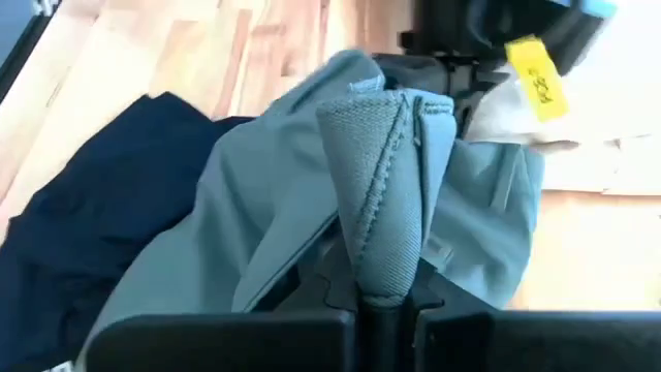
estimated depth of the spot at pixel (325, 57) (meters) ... 0.35
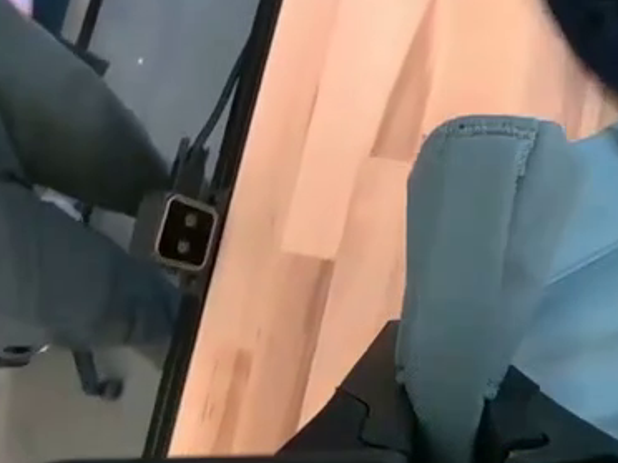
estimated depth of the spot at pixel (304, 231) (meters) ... 0.36
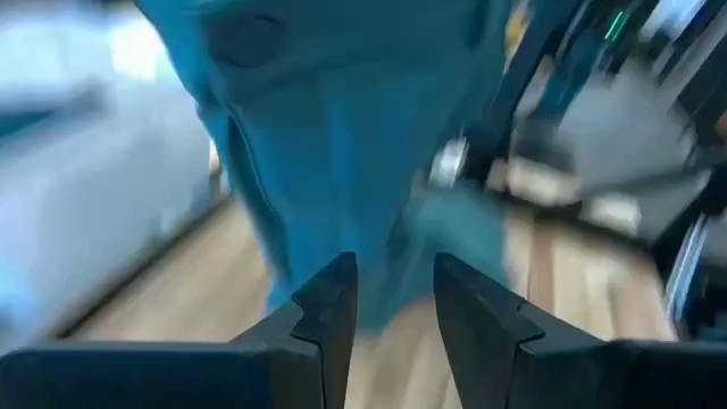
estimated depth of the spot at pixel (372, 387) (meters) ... 0.42
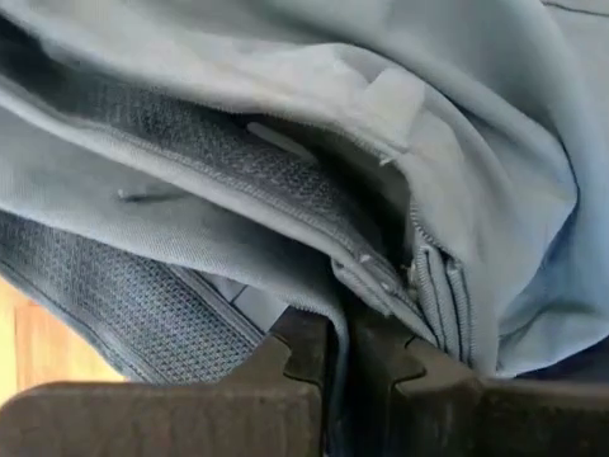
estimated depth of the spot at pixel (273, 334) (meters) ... 0.07
